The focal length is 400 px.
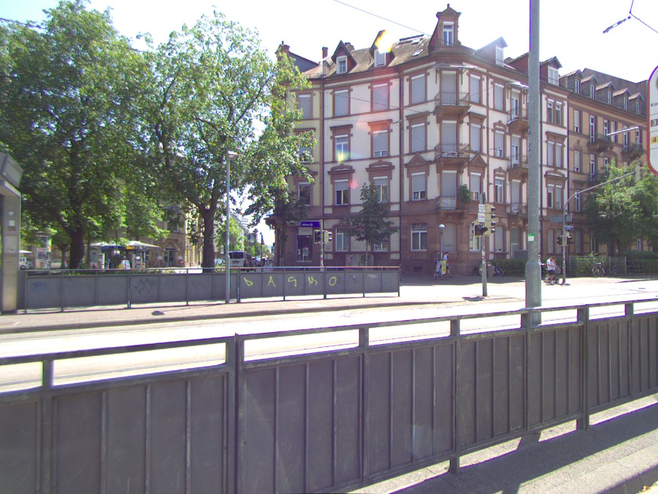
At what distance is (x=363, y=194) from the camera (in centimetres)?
2849

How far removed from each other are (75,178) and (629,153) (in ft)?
163

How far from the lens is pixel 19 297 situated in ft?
30.5

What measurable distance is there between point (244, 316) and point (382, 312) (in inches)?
135

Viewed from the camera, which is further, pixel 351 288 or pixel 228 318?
pixel 351 288

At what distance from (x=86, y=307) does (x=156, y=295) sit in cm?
160

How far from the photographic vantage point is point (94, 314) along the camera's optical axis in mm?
8730

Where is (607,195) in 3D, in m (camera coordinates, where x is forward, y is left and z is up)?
(33.04, -22.87, 4.05)

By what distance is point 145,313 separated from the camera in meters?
9.08

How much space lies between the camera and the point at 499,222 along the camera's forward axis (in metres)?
32.8

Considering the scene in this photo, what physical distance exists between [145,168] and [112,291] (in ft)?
23.8

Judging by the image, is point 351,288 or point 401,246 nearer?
point 351,288

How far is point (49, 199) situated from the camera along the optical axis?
54.6ft

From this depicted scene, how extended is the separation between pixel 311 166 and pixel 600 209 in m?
24.2

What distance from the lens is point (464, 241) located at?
30382 millimetres

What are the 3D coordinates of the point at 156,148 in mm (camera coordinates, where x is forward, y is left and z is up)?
(19612, 8303, 4552)

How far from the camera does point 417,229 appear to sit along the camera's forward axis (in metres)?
31.1

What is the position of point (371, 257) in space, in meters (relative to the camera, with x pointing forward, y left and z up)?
(32.40, -3.39, -0.82)

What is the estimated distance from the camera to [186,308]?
9.80 meters

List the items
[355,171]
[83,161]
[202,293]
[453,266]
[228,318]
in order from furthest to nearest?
[355,171] → [453,266] → [83,161] → [202,293] → [228,318]

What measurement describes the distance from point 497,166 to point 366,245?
12.2 metres

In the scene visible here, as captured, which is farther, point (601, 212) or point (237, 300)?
point (601, 212)

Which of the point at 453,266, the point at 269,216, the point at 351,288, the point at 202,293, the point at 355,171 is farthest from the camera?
the point at 269,216
